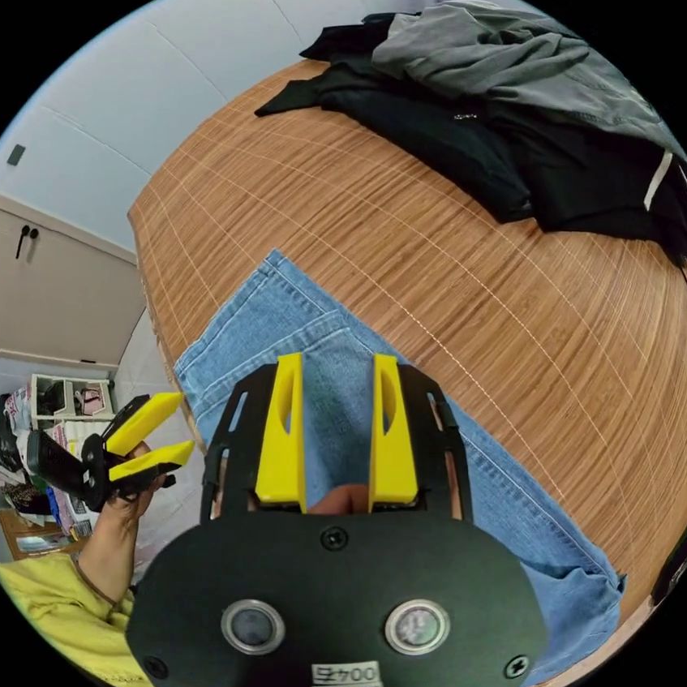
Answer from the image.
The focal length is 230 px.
Operator: the depth at point <368, 208>, in metres?
Robot: 0.215
Operator: Please determine whether point <414, 204> is closer to the camera than point <211, 198>.
Robot: Yep.
Operator: Could you check if point <434, 251> is closer to the camera than 0.47 meters?
Robot: Yep.
Operator: Could you estimate how far point <146, 284> is from the camera, in metres?
Robot: 0.306
